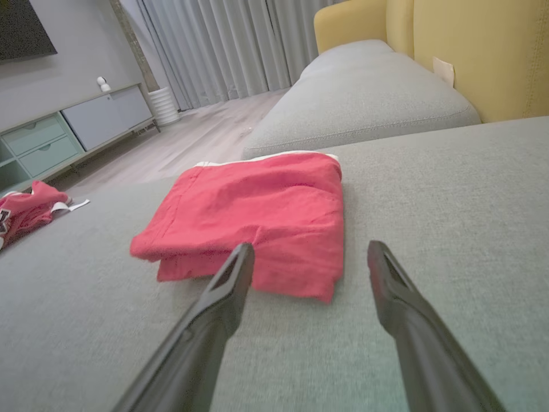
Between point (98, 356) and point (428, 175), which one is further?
point (428, 175)

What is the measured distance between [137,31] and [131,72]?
0.569m

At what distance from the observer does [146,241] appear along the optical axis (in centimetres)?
21.2

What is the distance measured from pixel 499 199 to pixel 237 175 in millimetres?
230

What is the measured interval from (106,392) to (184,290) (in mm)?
83

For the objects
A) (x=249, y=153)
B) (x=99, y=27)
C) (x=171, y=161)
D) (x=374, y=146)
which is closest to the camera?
(x=374, y=146)

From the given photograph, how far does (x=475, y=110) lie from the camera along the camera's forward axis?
0.573 meters

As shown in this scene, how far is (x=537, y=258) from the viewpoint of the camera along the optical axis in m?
0.161

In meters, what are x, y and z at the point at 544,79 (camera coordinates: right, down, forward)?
(0.451, -0.216, 0.425)

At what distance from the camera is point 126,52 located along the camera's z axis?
135.97 inches

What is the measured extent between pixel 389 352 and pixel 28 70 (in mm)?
3278

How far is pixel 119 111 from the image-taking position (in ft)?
9.012

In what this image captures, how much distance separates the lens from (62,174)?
258.3 centimetres

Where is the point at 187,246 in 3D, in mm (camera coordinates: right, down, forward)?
(-58, 28, 197)

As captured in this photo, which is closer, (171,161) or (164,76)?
(171,161)

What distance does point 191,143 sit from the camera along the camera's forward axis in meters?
2.434

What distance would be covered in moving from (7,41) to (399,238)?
3.117 m

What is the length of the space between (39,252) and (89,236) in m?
0.076

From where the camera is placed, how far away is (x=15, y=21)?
2292mm

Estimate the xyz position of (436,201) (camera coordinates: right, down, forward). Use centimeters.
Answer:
(14.2, -0.4, 23.4)

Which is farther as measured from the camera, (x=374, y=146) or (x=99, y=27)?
(x=99, y=27)

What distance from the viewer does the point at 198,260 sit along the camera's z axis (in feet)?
0.693

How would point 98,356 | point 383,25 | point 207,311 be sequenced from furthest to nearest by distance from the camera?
point 383,25, point 98,356, point 207,311
